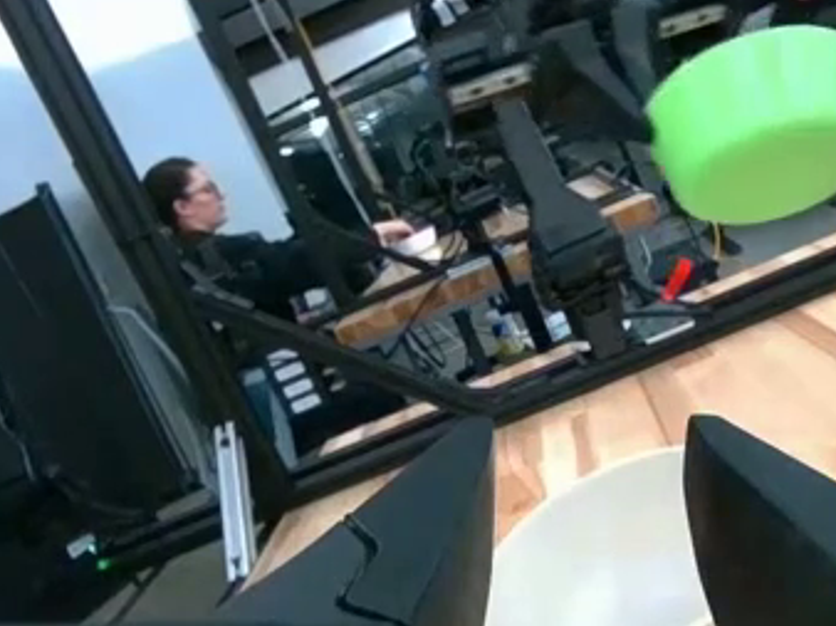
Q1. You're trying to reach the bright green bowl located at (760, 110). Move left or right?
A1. right

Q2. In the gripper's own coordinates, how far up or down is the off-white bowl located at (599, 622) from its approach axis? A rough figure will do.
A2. down: 22 centimeters

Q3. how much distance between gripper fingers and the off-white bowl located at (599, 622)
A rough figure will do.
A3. about 32 centimeters

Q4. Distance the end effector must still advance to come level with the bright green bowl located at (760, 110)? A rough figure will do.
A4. about 27 centimeters

